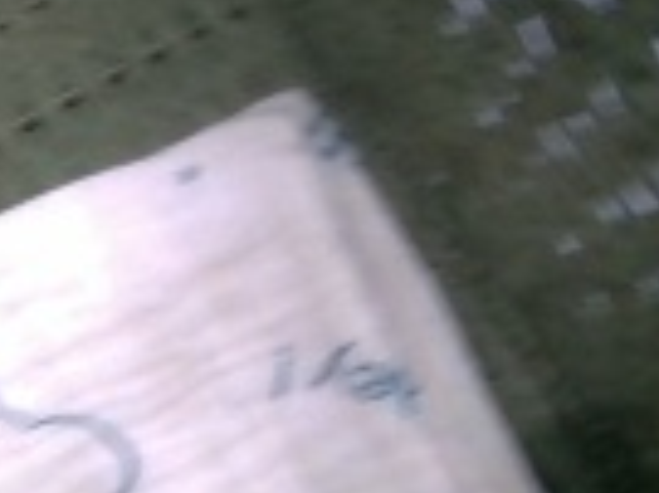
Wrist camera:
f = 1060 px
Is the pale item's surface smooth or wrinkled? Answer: The pale item's surface looks slightly wrinkled.
I'd like the distance from the camera to the spot at (607, 36). Use a full sentence. Answer: The depth of the spot at (607, 36) is 5.6 in.
Identify the one closer to the camera: the spot at (21, 212) or the spot at (90, 95). Use a full sentence. Answer: In this photo, of the spot at (21, 212) and the spot at (90, 95), the one closer to the camera is the spot at (21, 212).
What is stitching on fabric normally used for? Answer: Holding fabric together
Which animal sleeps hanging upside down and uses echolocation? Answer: A bat
Quick one: depth of the spot at (26, 104)? Use a full sentence. Answer: Relative to the camera, the spot at (26, 104) sits at a depth of 8.9 in.
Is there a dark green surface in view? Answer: Yes, there is.
How far is the printed cloth seen at (236, 412) from me, looking through this camera? Use a full sentence. Answer: The depth at the printed cloth seen at (236, 412) is 7.8 in.
